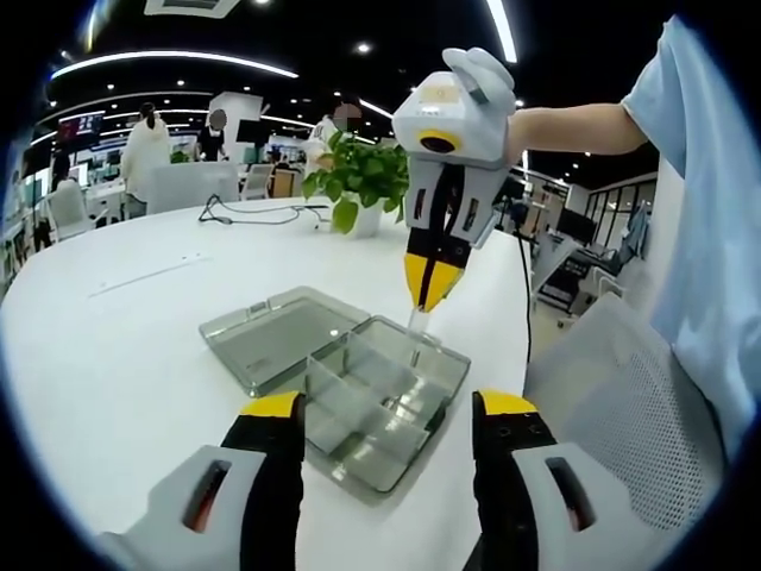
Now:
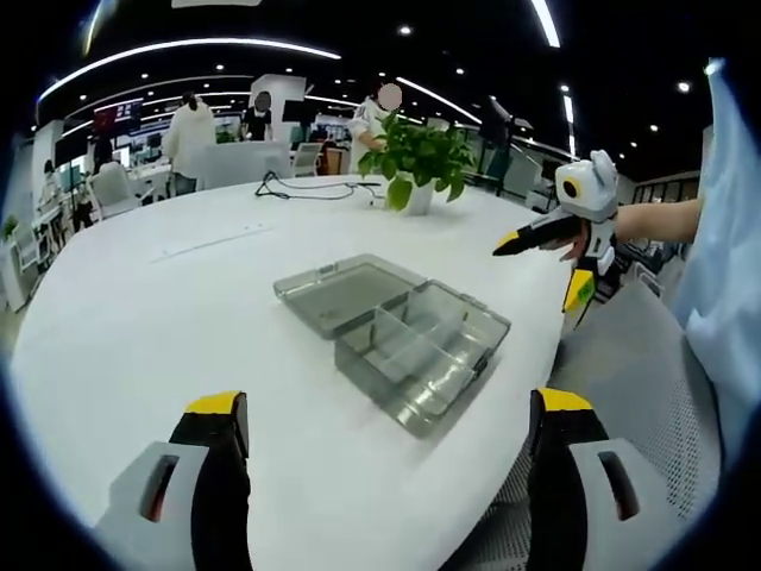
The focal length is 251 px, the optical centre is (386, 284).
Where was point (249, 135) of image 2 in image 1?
[202, 155]
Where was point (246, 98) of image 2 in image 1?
[204, 116]
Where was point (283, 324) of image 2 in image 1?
[213, 373]
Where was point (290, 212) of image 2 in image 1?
[232, 238]
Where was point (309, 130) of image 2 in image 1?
[263, 151]
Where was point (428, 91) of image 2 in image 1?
[382, 110]
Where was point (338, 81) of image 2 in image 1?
[294, 100]
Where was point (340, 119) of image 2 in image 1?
[295, 140]
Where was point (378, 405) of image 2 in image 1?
[319, 470]
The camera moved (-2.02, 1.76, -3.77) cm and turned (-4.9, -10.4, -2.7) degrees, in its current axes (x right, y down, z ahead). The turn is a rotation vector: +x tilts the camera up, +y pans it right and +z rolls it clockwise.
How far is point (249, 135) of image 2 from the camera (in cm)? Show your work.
Same point in image 1: (202, 155)
Lens distortion: too large to triangulate
Depth by eye ≈ 268.4 cm
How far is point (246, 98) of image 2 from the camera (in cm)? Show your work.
Same point in image 1: (204, 116)
Lens distortion: too large to triangulate
Depth by eye ≈ 364.1 cm
